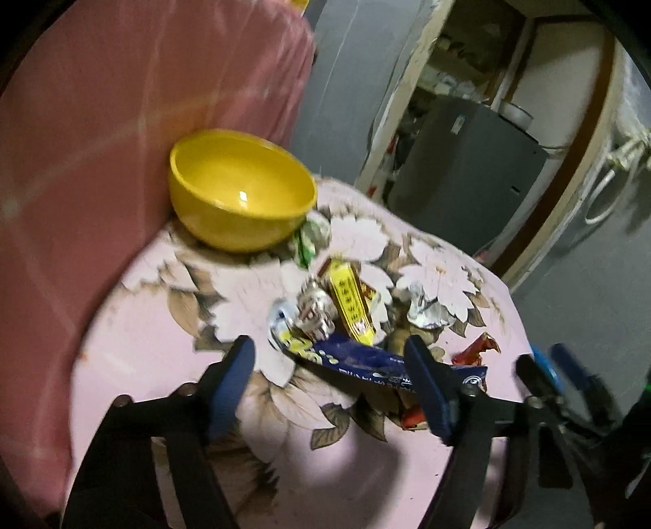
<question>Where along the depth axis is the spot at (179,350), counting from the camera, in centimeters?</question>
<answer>The depth of the spot at (179,350) is 13.1 centimeters.</answer>
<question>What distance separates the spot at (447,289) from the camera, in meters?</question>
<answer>The distance from the camera to the spot at (447,289) is 0.253 meters.</answer>
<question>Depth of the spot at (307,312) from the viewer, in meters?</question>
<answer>From the lens, the spot at (307,312) is about 0.159 meters away.</answer>
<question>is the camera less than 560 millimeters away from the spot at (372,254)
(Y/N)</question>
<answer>Y.</answer>
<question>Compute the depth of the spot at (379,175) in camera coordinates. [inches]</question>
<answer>The spot at (379,175) lies at roughly 58.7 inches from the camera.</answer>
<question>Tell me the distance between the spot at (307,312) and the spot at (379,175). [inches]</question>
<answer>Between the spot at (307,312) and the spot at (379,175), the distance is 59.9 inches.</answer>
